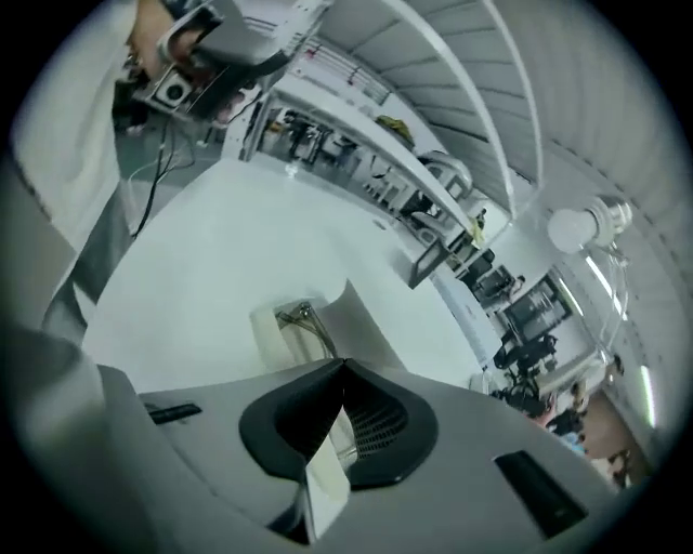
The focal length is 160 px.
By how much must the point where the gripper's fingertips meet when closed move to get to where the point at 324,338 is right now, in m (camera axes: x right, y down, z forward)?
(-0.016, 0.009, 0.049)

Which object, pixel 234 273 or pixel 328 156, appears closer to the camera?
pixel 234 273

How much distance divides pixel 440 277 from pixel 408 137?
859 mm

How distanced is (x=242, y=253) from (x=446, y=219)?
6.949 feet

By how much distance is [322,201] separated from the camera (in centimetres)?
42.8

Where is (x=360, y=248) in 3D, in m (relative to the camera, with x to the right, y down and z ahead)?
(0.028, -0.059, 0.343)

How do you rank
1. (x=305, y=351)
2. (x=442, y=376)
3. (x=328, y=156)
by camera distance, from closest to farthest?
(x=305, y=351) < (x=442, y=376) < (x=328, y=156)

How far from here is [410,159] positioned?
527 mm

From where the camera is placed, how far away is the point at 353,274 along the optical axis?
267 mm

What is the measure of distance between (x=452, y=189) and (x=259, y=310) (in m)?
1.22

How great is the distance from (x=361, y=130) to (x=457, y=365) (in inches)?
26.34

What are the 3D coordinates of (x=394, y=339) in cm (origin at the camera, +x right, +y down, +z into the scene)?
(6.7, 8.9, 21.6)

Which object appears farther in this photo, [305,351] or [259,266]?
[259,266]

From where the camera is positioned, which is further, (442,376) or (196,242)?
(442,376)

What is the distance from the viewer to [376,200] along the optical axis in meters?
3.65

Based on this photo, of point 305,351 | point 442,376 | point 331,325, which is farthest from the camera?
point 442,376

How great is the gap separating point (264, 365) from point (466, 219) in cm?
123.9

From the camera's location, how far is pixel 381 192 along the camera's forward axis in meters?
3.57

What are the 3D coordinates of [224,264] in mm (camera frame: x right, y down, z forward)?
(-134, -13, 154)

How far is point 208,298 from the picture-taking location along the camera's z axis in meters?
0.12

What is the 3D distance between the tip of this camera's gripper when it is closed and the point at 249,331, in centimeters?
8.2

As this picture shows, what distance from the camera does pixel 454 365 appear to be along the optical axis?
0.25 meters

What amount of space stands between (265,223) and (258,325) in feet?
0.56

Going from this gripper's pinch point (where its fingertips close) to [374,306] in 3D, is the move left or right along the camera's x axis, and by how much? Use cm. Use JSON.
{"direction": "right", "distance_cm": 4.7}

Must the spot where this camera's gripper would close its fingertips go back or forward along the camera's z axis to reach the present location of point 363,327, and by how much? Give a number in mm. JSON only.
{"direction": "forward", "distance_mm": 37}

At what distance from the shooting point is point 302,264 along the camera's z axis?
0.22 m

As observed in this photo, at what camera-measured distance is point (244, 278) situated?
158 millimetres
